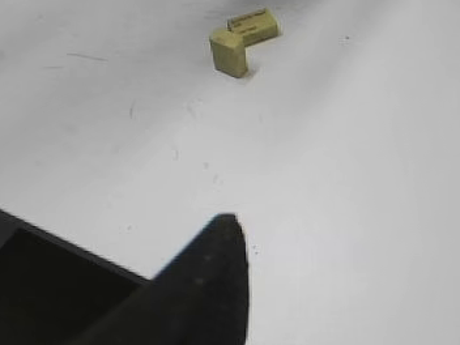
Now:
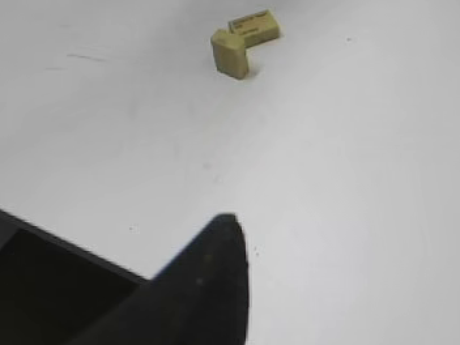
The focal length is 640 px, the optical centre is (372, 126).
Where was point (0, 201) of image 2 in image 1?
out of view
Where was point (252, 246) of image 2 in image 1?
[252, 245]
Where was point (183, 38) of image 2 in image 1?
[182, 37]
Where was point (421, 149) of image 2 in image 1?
[420, 148]
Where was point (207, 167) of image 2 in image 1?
[205, 166]
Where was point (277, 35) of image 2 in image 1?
[276, 34]
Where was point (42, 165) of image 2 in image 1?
[41, 164]
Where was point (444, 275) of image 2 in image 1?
[444, 273]
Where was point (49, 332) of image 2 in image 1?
[49, 331]
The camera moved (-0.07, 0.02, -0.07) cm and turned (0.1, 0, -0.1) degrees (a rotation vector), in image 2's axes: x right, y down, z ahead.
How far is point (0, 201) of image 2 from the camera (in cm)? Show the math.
Match in image 1: out of view, so can't triangulate
Depth ≈ 38.9 cm
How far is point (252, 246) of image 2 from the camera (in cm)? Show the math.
Match in image 1: (252, 245)
Lens distortion: small
Without the rotation = (252, 245) rotated by (-0.1, 0, 0.1) degrees = (252, 246)
Parallax in x = 252 - 252 = 0 px, too small to triangulate
Depth ≈ 37.2 cm
